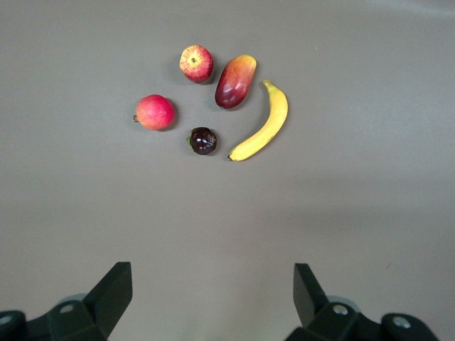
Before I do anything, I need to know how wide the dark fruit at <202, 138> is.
0.055 metres wide.

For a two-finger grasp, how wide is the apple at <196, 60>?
0.066 metres

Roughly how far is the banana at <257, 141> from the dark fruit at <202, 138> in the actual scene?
Estimated: 0.115 metres.

